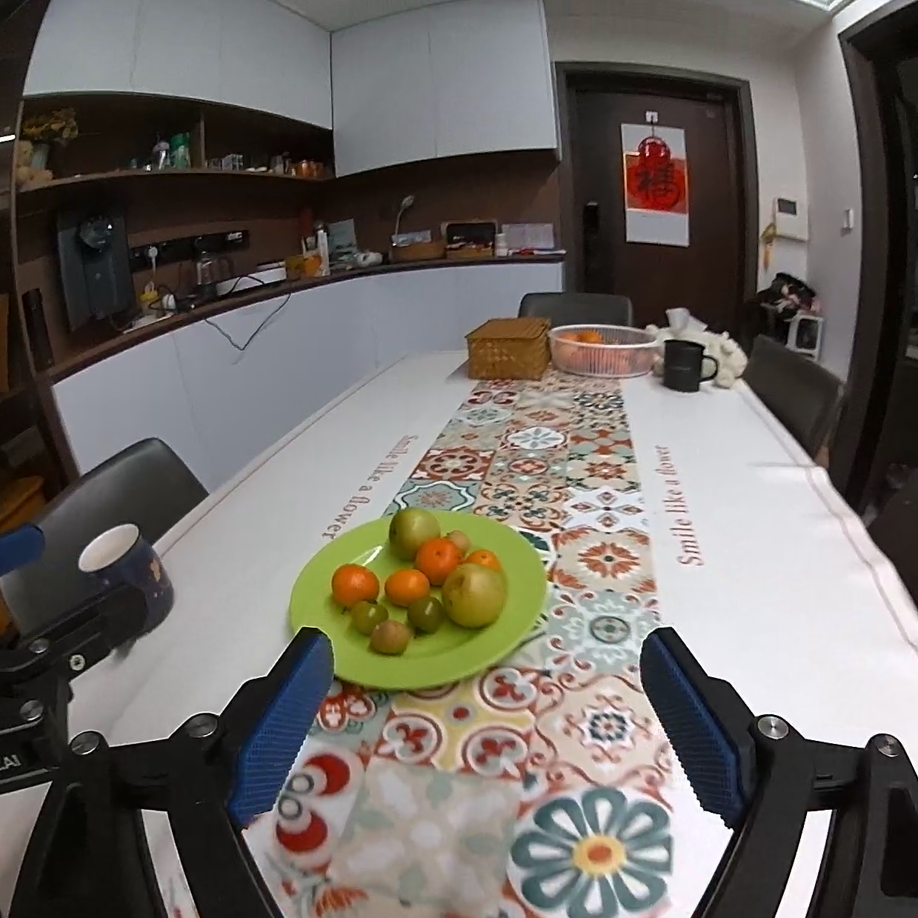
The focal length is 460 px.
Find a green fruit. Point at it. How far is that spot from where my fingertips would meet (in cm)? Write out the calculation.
Where the fingertips would meet: pixel (490, 630), depth ≈ 12.9 cm
Green fruit: pixel (412, 527), depth ≈ 40.2 cm
Ahead = object depth - fingertip depth = 40.2 - 12.9 = 27.3 cm
Right of the fingertips ≈ -6.7 cm
Down from the fingertips ≈ -1.6 cm
Straight-line distance = √(ahead² + right² + down²) = √(27.3² + (-6.7)² + (-1.6)²) = 28.2 cm
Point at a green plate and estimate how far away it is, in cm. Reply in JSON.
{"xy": [441, 658], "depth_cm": 31.3}
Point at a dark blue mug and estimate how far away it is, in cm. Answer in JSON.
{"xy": [144, 567], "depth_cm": 33.8}
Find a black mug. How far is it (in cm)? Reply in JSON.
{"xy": [684, 356], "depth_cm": 80.7}
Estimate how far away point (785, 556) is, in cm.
39.7
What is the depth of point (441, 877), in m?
0.187
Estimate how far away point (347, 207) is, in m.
1.939
